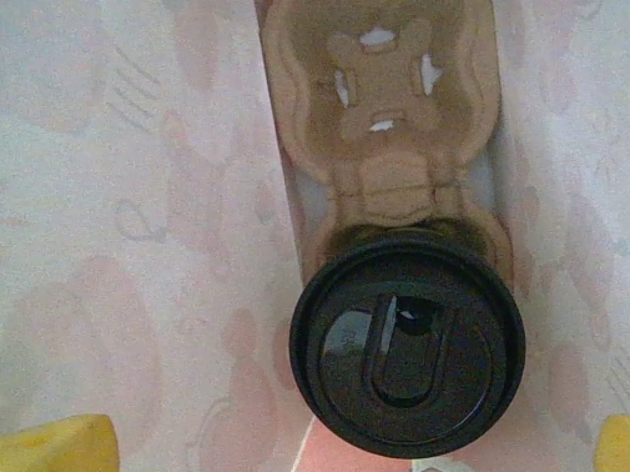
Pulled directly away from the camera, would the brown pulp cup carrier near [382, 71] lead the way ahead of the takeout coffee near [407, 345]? yes
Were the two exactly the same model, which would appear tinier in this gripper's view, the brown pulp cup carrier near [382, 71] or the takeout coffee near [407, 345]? the brown pulp cup carrier
